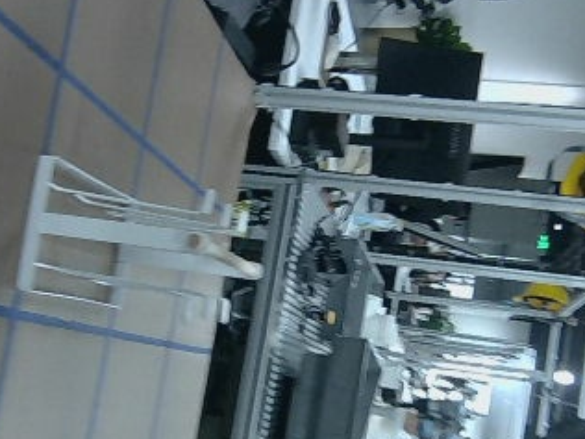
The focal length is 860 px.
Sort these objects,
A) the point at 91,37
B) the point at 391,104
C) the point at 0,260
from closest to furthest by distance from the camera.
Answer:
1. the point at 0,260
2. the point at 91,37
3. the point at 391,104

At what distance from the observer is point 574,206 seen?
6.353 feet

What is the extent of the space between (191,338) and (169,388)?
0.107 meters

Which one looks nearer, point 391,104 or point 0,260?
point 0,260

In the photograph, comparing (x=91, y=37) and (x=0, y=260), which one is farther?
(x=91, y=37)

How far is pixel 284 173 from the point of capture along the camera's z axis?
2.133 meters

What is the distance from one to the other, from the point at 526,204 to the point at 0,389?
144.1 centimetres

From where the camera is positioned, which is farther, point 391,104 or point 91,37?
point 391,104

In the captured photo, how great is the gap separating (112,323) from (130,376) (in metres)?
0.116

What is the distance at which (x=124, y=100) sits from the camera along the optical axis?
1008mm

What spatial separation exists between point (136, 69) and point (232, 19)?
409 mm

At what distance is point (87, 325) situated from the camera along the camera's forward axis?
3.185 ft

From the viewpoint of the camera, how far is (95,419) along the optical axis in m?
1.014

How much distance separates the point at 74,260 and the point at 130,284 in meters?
0.162

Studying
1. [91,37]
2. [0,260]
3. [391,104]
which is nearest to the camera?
[0,260]

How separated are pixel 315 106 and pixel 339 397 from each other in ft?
2.950

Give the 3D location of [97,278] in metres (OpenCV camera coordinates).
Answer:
(-0.221, 0.067, 0.965)

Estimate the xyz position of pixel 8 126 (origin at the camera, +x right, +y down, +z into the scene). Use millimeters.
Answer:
(-250, -81, 763)

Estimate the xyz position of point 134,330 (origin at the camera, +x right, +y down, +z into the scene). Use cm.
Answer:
(-20.7, 14.5, 111.0)

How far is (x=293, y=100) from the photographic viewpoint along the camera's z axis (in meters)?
1.531

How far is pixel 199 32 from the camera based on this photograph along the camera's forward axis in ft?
4.085

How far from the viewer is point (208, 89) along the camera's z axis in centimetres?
131.1

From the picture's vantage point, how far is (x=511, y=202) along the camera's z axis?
197.4cm
